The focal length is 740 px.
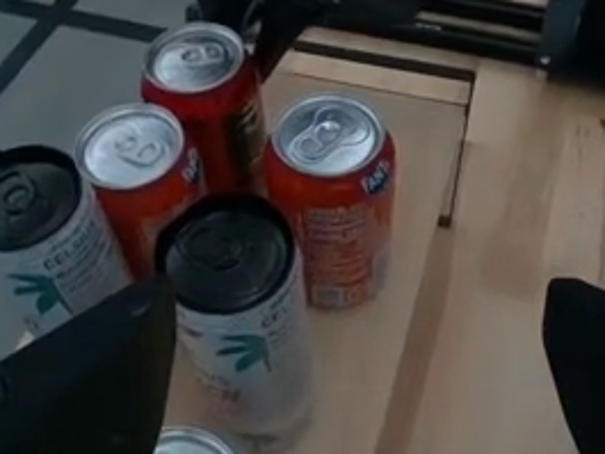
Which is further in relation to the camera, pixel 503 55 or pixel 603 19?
pixel 503 55

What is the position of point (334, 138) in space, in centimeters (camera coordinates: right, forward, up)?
(1.5, 34.9, 4.3)

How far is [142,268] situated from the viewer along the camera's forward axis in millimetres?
363

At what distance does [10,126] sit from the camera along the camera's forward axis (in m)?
1.884

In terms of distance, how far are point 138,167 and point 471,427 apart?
12.89 inches

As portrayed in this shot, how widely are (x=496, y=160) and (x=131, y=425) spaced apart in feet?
2.061

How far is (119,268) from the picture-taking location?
0.344m

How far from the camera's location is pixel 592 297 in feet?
0.322

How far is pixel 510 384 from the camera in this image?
0.556 meters

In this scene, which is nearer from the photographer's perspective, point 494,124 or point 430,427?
point 430,427

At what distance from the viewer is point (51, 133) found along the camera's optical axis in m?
1.863

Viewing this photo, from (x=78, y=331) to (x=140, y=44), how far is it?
6.842ft

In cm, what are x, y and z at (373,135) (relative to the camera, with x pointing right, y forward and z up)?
(3.3, 34.8, 4.4)

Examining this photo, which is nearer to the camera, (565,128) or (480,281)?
(480,281)

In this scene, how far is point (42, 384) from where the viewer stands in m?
0.072

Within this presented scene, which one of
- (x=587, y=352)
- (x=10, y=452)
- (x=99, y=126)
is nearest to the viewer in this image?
(x=10, y=452)

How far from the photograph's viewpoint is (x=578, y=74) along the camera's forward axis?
2.326 ft

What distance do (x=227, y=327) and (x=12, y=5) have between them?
2185 mm

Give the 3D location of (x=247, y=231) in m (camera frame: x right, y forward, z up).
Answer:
(-0.021, 0.286, -0.001)

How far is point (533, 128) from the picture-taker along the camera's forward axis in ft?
2.286

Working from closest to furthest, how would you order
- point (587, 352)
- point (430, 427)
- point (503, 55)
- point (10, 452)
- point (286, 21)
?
point (10, 452), point (587, 352), point (286, 21), point (430, 427), point (503, 55)

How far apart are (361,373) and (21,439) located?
0.359m

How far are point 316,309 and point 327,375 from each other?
0.135 ft
